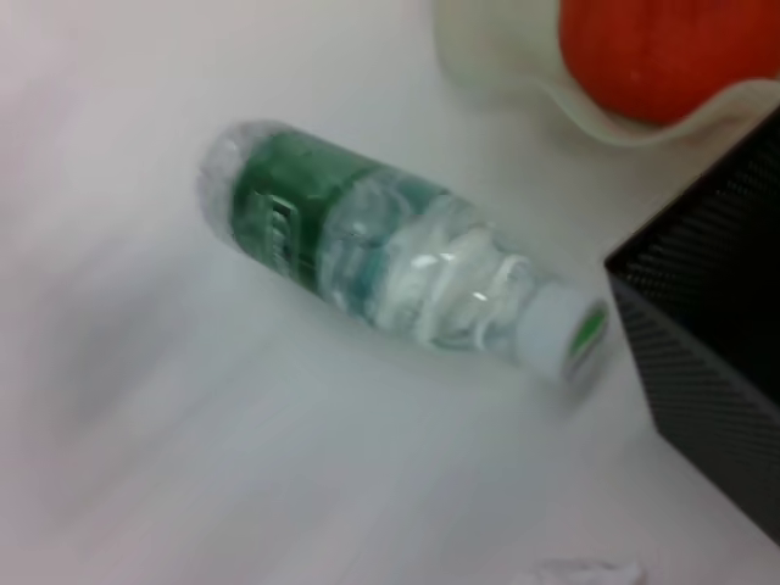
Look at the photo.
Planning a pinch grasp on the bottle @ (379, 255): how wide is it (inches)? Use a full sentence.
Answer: Side to side, the width of the bottle @ (379, 255) is about 2.3 in.
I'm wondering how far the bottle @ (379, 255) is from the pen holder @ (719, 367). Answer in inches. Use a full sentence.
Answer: The distance of the pen holder @ (719, 367) from the bottle @ (379, 255) is about 5.3 in.
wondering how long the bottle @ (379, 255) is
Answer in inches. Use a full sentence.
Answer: The object referred to as the bottle @ (379, 255) is roughly 7.1 in long.
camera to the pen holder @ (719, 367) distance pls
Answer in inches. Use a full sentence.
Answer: The distance from the camera to the pen holder @ (719, 367) is 5.9 in.
